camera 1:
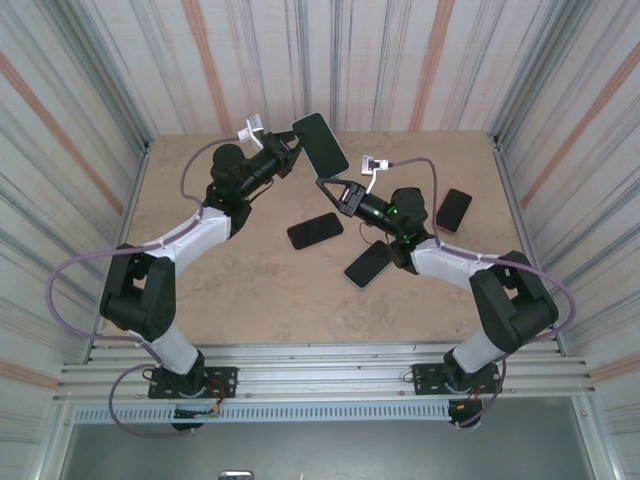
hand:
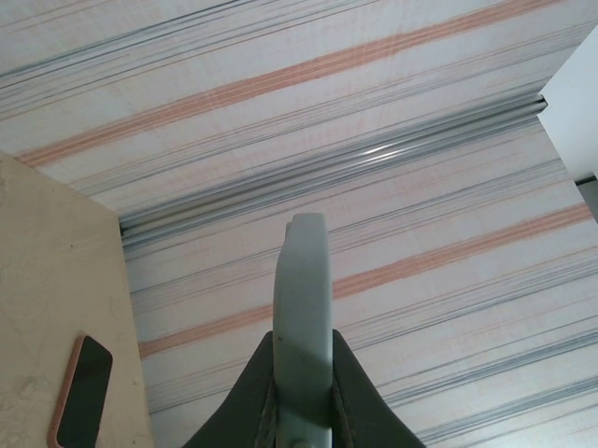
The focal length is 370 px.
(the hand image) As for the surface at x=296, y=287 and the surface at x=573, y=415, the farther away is the surface at x=573, y=415.
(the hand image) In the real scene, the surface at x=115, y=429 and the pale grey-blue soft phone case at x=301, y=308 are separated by 60.4 cm, point to point.
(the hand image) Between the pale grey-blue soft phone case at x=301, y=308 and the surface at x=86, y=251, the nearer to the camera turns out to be the pale grey-blue soft phone case at x=301, y=308.
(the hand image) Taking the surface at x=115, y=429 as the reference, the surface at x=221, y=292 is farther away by 22.0 cm.
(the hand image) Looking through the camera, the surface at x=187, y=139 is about 58.6 cm away.
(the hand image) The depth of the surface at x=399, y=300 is 72.4 cm.
